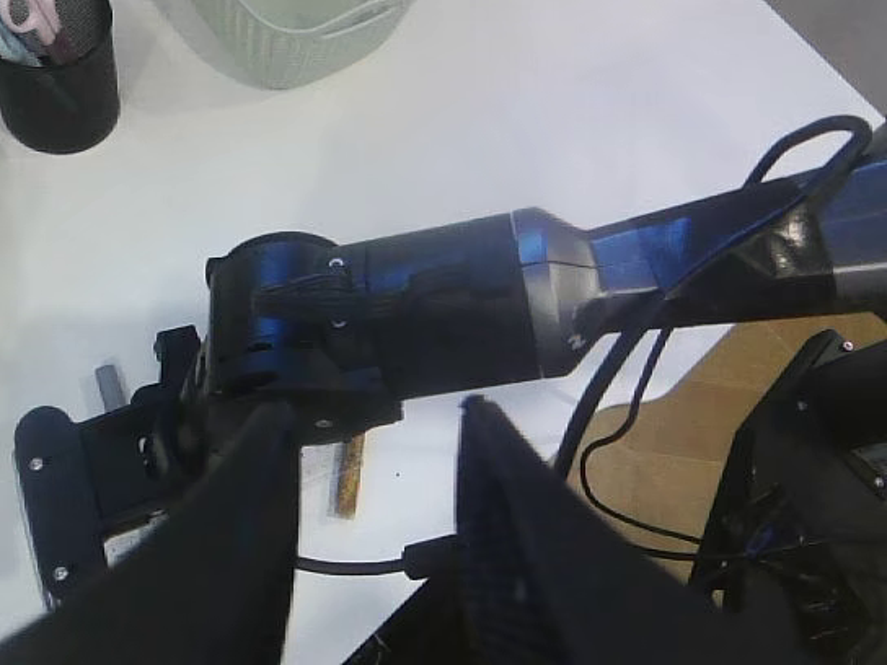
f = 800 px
- Which direction, left or right, aligns the end effector with the black pen holder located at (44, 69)?
A: left
B: right
- A
